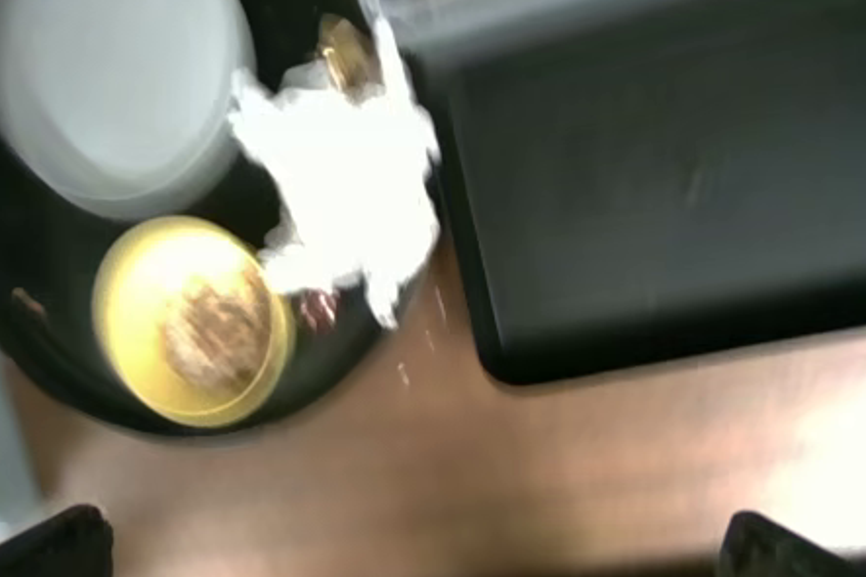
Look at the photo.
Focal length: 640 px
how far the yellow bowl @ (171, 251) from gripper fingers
340 mm.

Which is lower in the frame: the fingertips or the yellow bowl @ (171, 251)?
The fingertips.

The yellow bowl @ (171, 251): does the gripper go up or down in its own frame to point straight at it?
Down.

